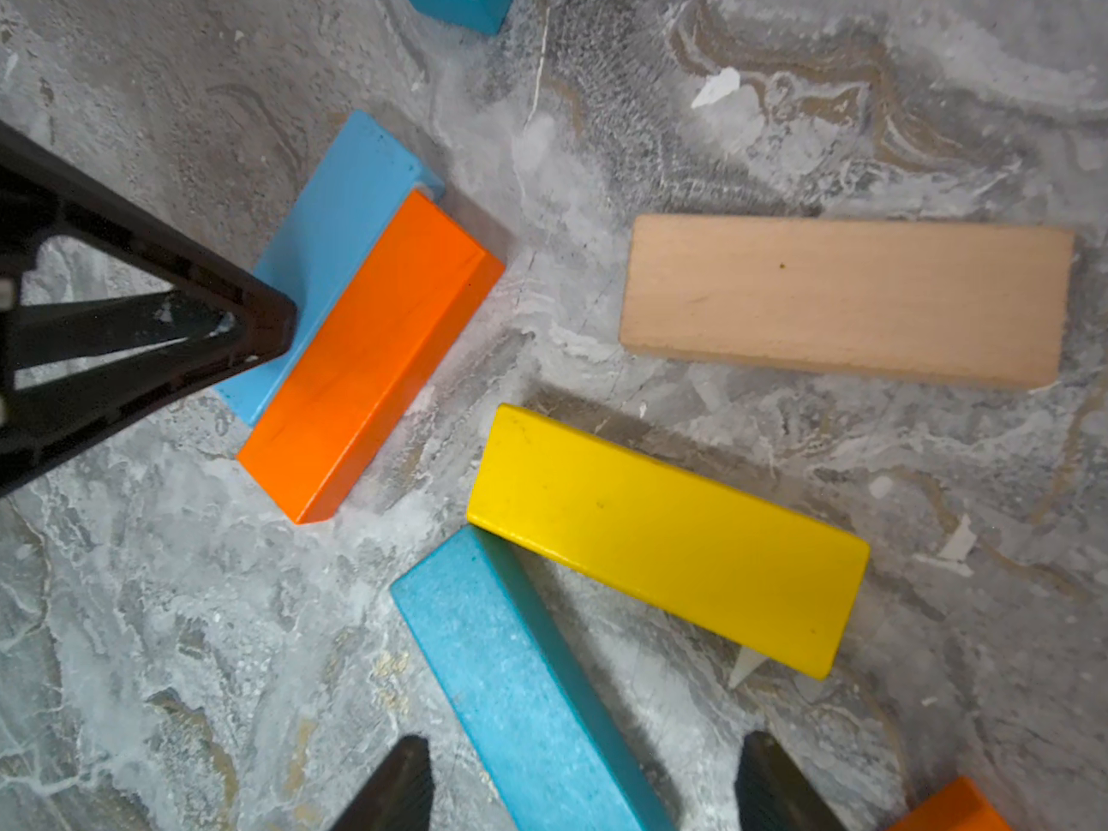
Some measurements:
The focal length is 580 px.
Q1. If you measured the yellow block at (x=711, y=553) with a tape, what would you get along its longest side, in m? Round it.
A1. 0.09 metres

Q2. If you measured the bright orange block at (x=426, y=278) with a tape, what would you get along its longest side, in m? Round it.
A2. 0.09 metres

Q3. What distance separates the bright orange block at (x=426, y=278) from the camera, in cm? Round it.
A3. 15 centimetres

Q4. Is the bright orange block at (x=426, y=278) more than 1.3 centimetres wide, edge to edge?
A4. yes

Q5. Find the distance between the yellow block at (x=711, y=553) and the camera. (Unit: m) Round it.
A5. 0.13 metres

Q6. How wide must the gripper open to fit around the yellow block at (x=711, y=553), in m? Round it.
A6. 0.03 metres

